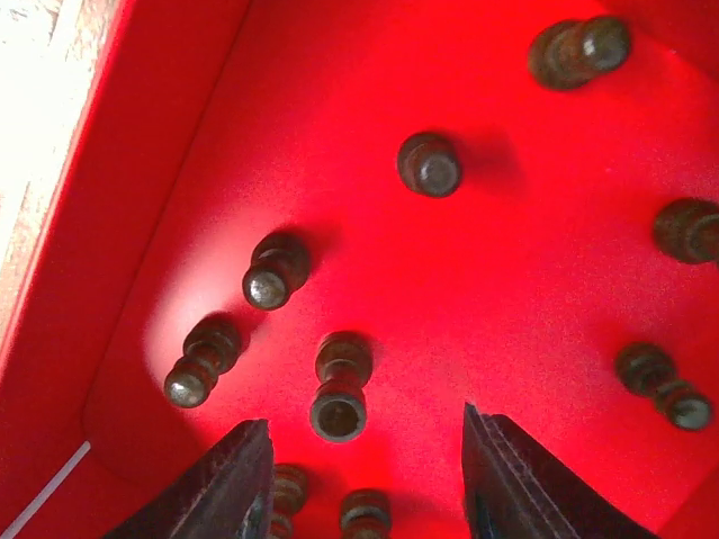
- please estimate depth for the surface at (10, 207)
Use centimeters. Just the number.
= 10.8
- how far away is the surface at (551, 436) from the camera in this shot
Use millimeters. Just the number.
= 146
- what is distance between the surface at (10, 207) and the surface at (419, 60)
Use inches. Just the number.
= 3.9
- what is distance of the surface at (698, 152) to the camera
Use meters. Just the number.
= 0.121
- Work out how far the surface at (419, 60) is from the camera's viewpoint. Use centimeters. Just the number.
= 11.6
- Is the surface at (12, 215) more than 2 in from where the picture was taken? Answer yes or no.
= Yes
